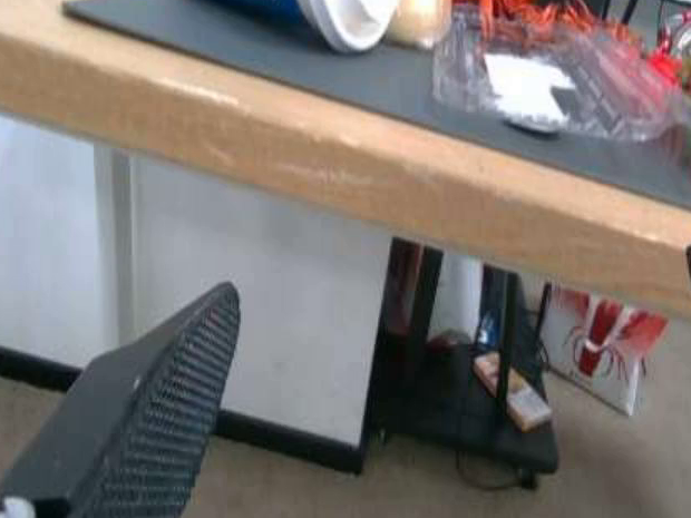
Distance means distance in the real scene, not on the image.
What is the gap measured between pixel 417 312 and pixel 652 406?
802mm

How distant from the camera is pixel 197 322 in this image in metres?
0.098

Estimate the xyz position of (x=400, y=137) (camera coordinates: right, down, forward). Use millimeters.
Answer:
(21, -34, 201)

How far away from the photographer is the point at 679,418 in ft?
4.507

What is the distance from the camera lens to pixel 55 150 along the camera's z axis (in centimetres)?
94.5

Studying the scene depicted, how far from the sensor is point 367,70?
10.11 inches

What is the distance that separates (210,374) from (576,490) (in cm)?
120.9

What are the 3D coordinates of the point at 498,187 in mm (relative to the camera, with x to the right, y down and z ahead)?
(54, -18, 183)

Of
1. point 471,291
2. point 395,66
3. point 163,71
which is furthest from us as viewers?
point 471,291

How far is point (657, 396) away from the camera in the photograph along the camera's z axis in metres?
1.424

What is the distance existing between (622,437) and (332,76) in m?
1.307

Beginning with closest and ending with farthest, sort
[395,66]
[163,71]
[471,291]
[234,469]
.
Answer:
[163,71] < [395,66] < [234,469] < [471,291]

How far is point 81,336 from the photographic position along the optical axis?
1.068 meters

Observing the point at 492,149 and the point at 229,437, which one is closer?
the point at 492,149

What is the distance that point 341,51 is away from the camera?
268mm

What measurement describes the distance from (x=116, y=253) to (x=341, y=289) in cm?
35.3

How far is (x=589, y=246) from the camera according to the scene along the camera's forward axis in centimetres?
18.2

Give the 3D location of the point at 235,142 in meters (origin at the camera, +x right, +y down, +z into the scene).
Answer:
(-0.037, -0.031, 0.194)

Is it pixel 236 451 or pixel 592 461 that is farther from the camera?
pixel 592 461

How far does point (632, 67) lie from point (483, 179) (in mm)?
147

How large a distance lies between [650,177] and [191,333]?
203mm

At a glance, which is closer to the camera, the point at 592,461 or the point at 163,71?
the point at 163,71

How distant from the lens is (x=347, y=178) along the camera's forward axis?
191mm
